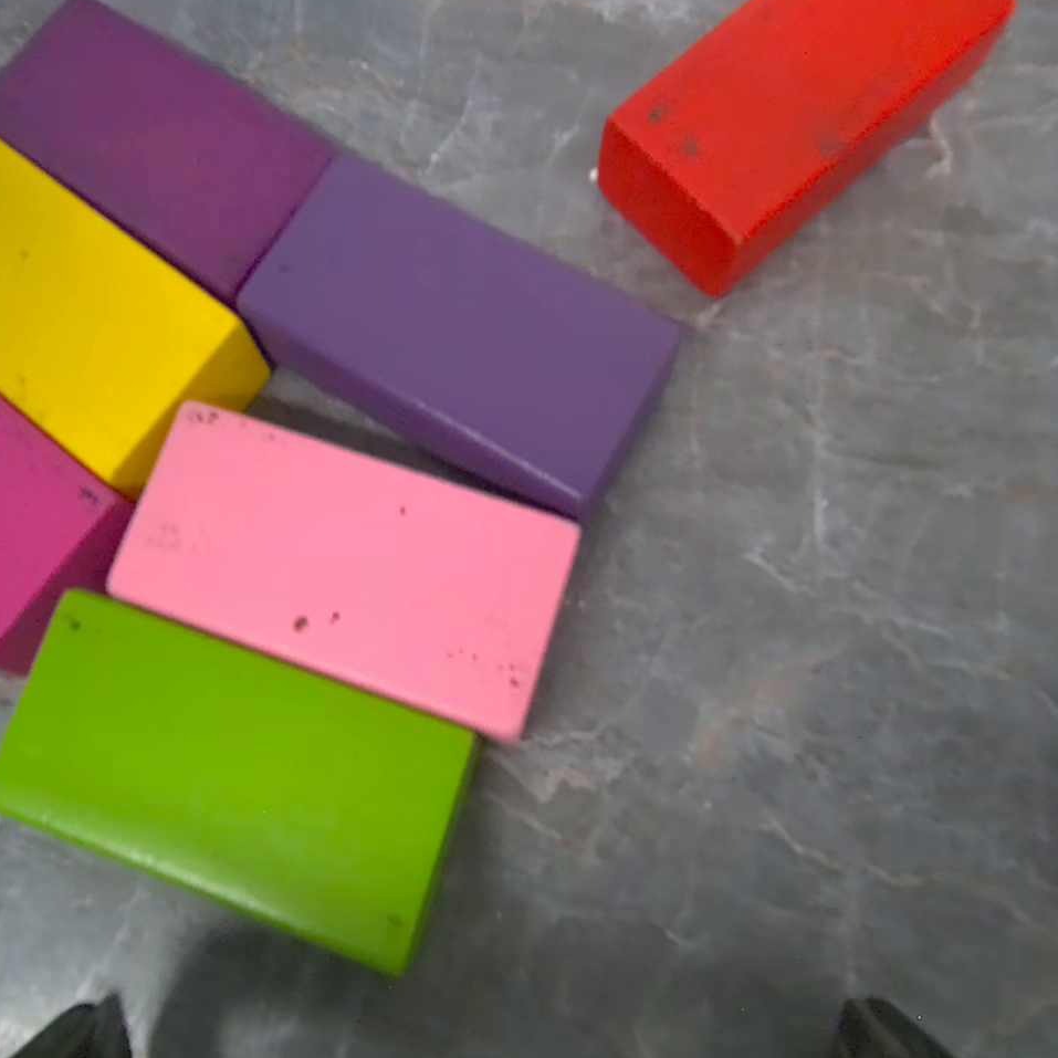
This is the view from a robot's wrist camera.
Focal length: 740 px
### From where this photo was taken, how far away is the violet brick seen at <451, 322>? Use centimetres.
I'd estimate 10.8 centimetres.

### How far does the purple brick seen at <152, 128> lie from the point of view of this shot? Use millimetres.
That's 120 millimetres.

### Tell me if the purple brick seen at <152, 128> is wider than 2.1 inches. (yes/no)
No.

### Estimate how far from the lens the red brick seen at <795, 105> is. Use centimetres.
Estimated at 11.2 centimetres.

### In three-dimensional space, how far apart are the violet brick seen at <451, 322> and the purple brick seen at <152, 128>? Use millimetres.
60 millimetres

